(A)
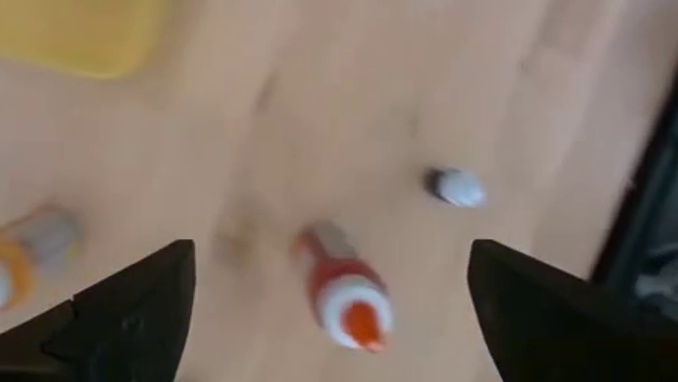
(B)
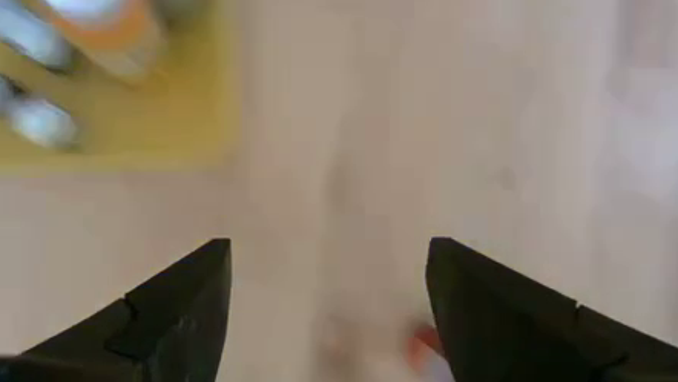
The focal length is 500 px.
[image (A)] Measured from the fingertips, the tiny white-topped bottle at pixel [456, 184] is 0.207m away.
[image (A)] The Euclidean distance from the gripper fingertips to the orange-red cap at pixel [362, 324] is 0.104m.
